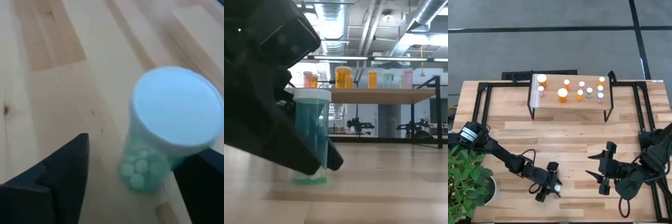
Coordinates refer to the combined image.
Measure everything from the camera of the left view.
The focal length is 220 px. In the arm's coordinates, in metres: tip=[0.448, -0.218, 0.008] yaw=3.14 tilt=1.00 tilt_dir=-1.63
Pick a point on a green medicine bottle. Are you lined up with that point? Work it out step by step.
Green medicine bottle: at (164, 140)
Where the gripper would land if it went straight down: (127, 149)
Offset right in the image ≈ -0.001 m
Offset up in the image ≈ -0.025 m (as if seen from straight overhead; perspective puts the point's pixel above the landing spot)
Image right, in the arm's axes = (cos(yaw), sin(yaw)) = (cos(3.14), sin(3.14)) = (-1.000, 0.002)
Image up, in the arm's axes = (-sin(yaw), cos(yaw)) = (-0.002, -1.000)
Move = offset right × image right + offset up × image up = -0.001 × (-1.000, 0.002) + (-0.025) × (-0.002, -1.000) = (0.001, 0.025) m
New position = tip + move = (0.448, -0.218) + (0.001, 0.025) = (0.449, -0.193) m
Distance to move = √(0.001² + 0.025²) = 0.025 m
Lined up (within 0.02 m)? 0.025 ≥ 0.02, so no
